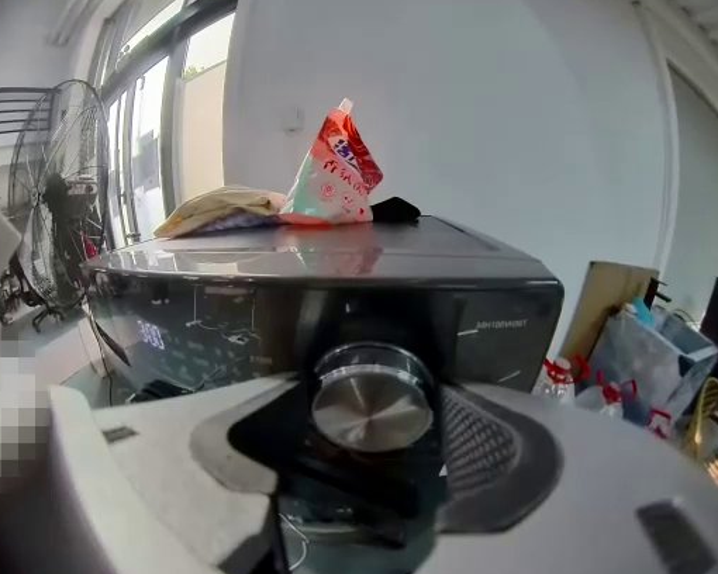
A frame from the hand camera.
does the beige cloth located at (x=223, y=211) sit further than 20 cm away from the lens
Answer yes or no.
yes
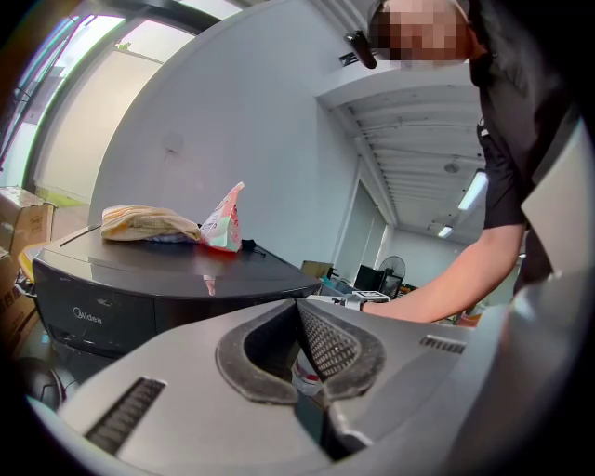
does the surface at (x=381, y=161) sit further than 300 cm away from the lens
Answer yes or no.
no
